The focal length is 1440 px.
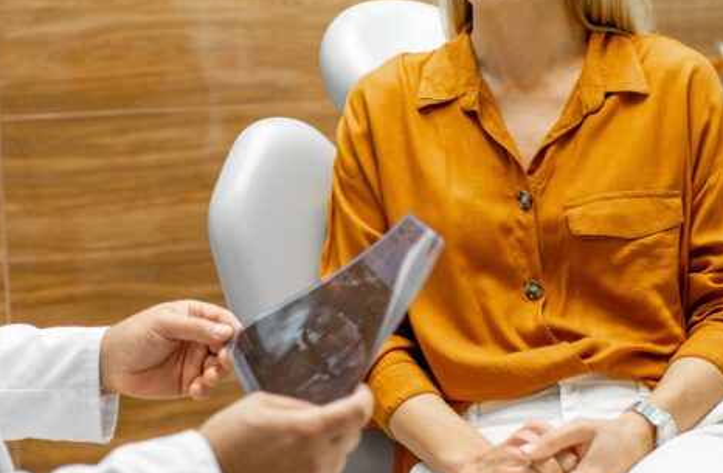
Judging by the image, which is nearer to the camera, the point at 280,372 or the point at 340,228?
the point at 280,372

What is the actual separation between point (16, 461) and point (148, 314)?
1.74 metres

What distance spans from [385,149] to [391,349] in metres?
0.26

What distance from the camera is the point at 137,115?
123 inches

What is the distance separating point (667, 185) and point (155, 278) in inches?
63.3

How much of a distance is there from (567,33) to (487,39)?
110 mm

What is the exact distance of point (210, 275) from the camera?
3.24m

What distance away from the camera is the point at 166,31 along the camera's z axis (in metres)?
3.12

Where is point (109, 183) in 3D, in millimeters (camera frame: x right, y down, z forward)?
(-548, -115, 3126)

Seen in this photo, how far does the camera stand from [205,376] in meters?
1.55

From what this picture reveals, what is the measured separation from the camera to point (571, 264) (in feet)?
5.93

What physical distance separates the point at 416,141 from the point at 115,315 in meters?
1.47

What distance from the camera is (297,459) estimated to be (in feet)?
3.53

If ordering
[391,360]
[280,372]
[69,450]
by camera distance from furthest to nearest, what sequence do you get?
[69,450]
[391,360]
[280,372]

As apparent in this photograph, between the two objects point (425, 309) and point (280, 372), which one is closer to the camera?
point (280, 372)

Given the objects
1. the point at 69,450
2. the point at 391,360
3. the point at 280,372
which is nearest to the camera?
the point at 280,372

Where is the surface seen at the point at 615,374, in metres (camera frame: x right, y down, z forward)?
(0.31, 0.17, 1.76)

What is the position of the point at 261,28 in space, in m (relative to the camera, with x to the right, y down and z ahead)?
(-0.22, -0.46, 3.17)

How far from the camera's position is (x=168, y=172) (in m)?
3.16

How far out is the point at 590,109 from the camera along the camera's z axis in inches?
72.7

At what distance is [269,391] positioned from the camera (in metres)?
1.26

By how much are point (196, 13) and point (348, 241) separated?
1.43 metres
